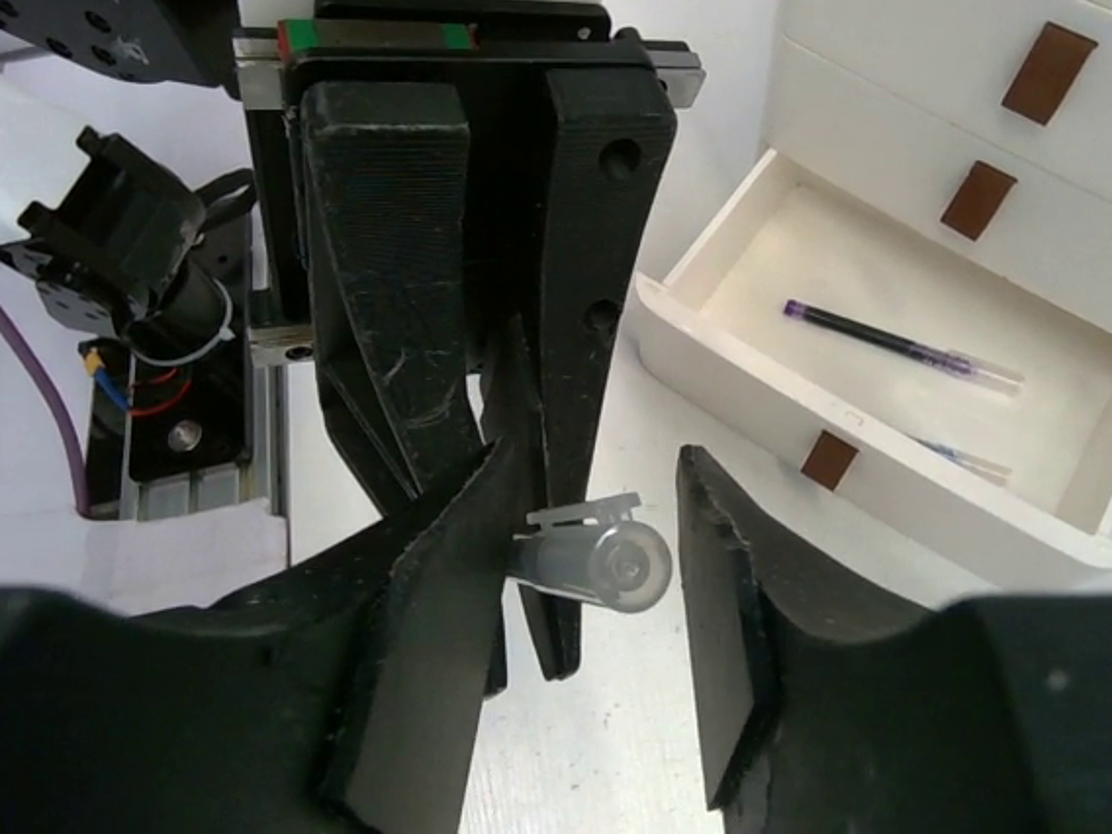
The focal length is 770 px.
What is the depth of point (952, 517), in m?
0.372
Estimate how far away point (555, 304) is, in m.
0.140
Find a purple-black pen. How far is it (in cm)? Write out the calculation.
Location: (901, 341)
Endpoints: (783, 308), (1019, 385)
Size in pixels = √((1019 - 783)² + (385 - 308)²) = 248 px
Real size ≈ 14.3 cm
Depth = focal length × real size / size in pixels = 770 × 14.3 / 248 = 44.4 cm
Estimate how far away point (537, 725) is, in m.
0.383
